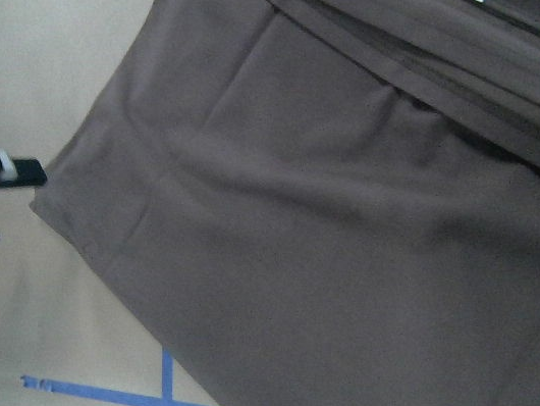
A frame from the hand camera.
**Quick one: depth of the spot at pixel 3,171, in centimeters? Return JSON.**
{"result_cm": 32.5}

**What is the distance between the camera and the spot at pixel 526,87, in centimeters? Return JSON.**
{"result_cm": 27.9}

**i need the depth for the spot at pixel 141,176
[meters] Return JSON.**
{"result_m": 0.386}

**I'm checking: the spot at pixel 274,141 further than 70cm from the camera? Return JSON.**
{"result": false}

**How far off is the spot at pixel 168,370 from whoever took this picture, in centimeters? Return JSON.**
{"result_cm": 36.5}

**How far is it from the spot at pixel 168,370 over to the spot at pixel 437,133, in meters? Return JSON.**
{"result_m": 0.262}

